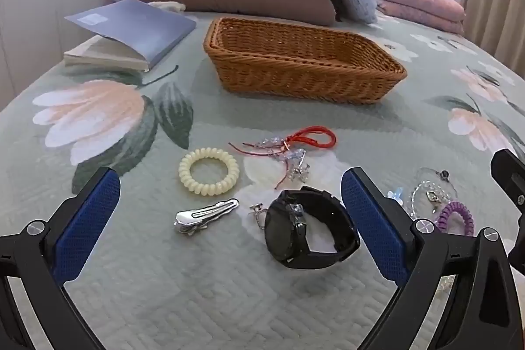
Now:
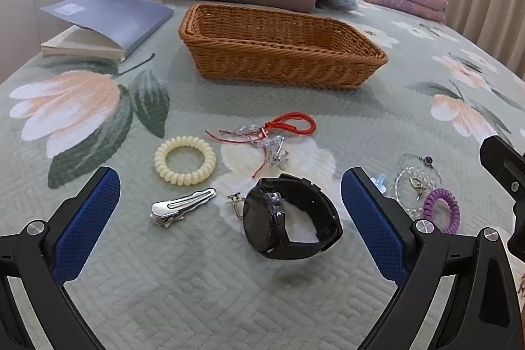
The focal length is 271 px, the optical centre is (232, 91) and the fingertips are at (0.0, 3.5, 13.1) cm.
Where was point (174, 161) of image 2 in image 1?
[198, 172]
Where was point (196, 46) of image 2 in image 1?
[220, 60]
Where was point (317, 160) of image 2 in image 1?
[337, 173]
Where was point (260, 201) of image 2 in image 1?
[281, 212]
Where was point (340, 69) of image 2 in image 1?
[360, 84]
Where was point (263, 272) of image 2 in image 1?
[282, 280]
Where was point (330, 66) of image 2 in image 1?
[350, 80]
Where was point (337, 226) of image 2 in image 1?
[355, 237]
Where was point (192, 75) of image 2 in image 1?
[216, 88]
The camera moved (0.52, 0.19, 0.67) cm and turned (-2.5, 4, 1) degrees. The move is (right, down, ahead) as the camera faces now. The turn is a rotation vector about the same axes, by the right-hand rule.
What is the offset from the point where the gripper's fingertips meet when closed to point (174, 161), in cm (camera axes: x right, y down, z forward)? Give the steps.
Match in image 1: (198, 172)
Lens distortion: small
With the camera's turn undone = (198, 172) rotated by (2.5, -4, -1) degrees = (180, 161)
Disparity in x = 180 − 174 = 6 px, too small to triangulate
Depth ≈ 22.8 cm
Right of the camera ≈ -5.1 cm
Down from the camera ≈ 6.1 cm
From the fingertips = (right, down, depth) − fingertips = (-5.1, 6.1, 22.8) − (0.0, 3.5, 13.1) = (-5.1, 2.6, 9.7) cm
Is that point where the fingertips would close? no
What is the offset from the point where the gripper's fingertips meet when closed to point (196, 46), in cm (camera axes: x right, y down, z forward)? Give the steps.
Match in image 1: (220, 60)
Lens distortion: small
With the camera's turn undone = (220, 60) rotated by (2.5, -4, -1) degrees = (200, 48)
Disparity in x = 200 − 196 = 4 px, too small to triangulate
Depth ≈ 30.7 cm
Right of the camera = (x − centre x) × depth / focal length = (196 − 232) × 30.7 / 271 = -4.1 cm
Down from the camera = (y − centre y) × depth / focal length = (46 − 91) × 30.7 / 271 = -5.1 cm
From the fingertips = (right, down, depth) − fingertips = (-4.1, -5.1, 30.7) − (0.0, 3.5, 13.1) = (-4.1, -8.6, 17.6) cm
Is that point where the fingertips would close? no
